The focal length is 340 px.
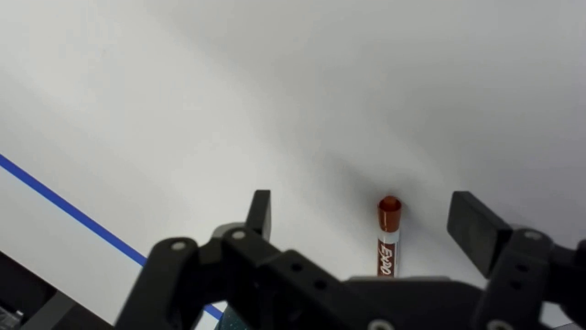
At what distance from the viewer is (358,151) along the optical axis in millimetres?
254

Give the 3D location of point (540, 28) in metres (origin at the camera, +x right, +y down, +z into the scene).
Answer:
(0.131, -0.074, 0.180)

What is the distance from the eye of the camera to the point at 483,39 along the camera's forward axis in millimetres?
191

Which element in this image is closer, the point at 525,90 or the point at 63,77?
the point at 525,90

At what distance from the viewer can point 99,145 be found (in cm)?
34.2

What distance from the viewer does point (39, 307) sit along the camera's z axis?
3.778ft

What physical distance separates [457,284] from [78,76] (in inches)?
13.22

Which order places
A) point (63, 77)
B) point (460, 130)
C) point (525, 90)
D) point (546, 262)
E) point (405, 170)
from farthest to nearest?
point (63, 77), point (405, 170), point (460, 130), point (525, 90), point (546, 262)

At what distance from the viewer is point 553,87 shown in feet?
0.63

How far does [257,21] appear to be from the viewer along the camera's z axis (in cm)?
22.5

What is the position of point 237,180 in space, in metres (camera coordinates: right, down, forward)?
(-0.053, 0.013, 0.309)

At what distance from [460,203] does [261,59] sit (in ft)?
0.53

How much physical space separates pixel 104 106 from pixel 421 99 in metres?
0.27

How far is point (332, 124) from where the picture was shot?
249 millimetres

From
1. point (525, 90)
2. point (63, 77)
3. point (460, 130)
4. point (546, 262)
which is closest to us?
point (546, 262)

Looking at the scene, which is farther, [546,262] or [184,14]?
[184,14]

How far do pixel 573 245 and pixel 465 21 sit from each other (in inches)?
7.14

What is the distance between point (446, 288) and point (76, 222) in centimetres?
47.9

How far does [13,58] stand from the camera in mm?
314

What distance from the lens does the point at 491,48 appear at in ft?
0.63

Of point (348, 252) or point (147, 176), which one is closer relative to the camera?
point (348, 252)

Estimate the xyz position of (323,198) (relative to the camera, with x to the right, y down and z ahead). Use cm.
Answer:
(2.4, 2.8, 28.9)

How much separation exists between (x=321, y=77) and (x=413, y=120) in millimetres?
69
